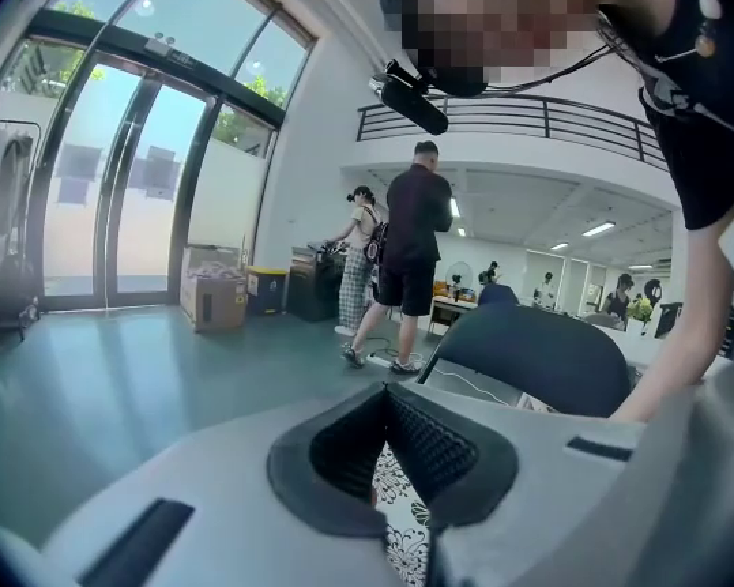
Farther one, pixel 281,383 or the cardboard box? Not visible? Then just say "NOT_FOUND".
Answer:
The cardboard box
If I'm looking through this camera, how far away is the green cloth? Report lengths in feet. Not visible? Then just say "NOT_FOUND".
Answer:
NOT_FOUND
